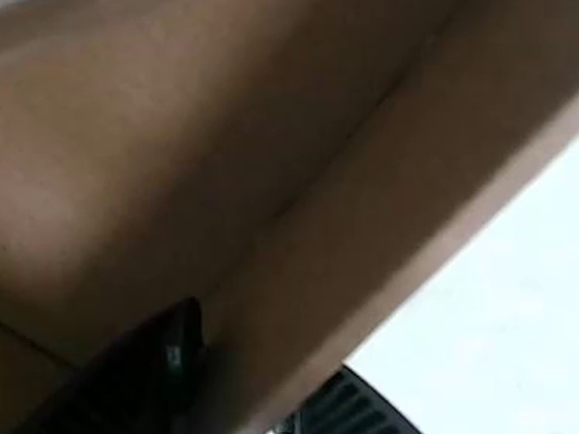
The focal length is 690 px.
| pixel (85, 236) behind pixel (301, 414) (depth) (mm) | 52 |
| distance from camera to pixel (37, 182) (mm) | 153 |
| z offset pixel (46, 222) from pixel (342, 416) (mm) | 52 |
